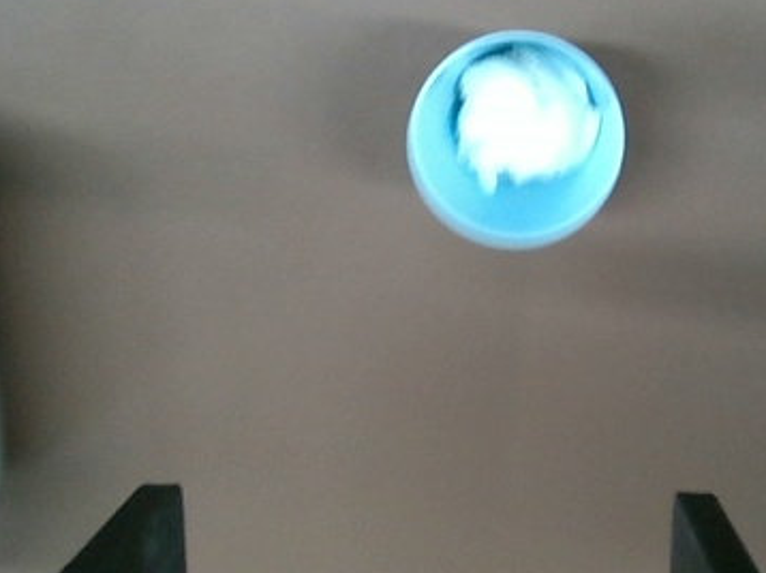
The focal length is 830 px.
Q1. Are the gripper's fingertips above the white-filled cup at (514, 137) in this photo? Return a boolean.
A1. False

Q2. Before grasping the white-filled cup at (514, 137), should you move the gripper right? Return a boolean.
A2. True

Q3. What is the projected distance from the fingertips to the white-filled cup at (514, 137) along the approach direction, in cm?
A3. 18.1 cm

